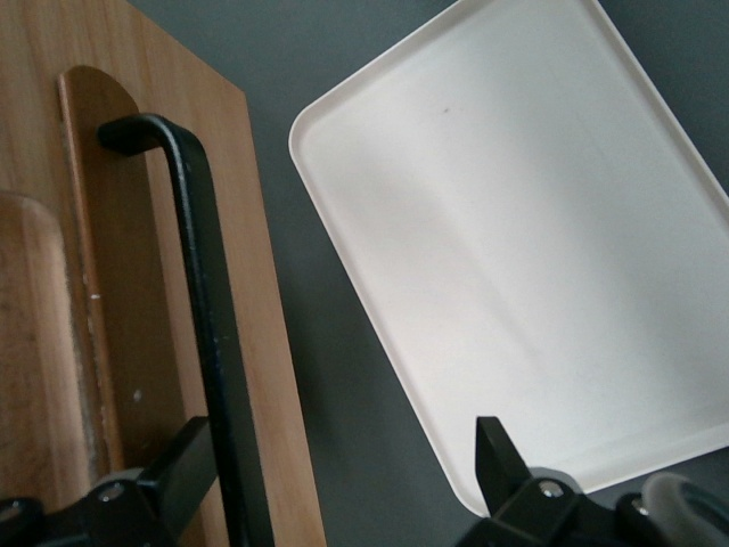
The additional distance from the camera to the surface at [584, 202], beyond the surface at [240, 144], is 95 millimetres.
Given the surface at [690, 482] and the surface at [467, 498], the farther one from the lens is the surface at [467, 498].
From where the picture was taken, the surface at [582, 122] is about 339 millimetres away.
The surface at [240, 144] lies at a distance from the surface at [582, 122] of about 260 millimetres.
